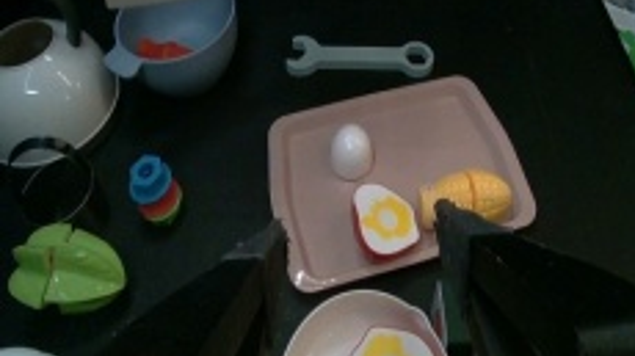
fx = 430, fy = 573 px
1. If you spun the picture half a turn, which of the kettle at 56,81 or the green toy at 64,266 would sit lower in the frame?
The kettle.
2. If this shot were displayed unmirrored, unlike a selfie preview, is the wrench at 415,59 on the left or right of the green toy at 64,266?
Right.
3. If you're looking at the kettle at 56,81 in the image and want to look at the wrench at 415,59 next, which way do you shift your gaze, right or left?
Right.
